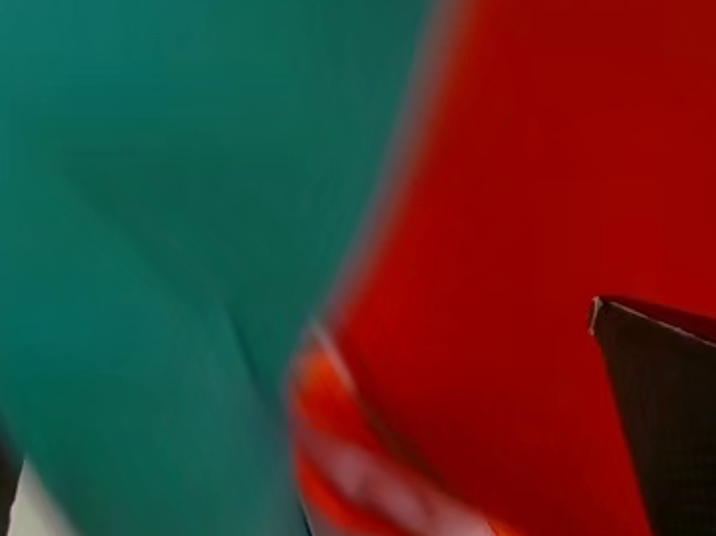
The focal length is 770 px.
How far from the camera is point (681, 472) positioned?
86 millimetres

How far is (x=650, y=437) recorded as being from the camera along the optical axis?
0.094m

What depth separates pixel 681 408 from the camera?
0.086 m

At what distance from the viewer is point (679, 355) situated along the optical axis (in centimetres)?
8.6

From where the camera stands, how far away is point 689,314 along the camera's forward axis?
94 millimetres

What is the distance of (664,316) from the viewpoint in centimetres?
9.2
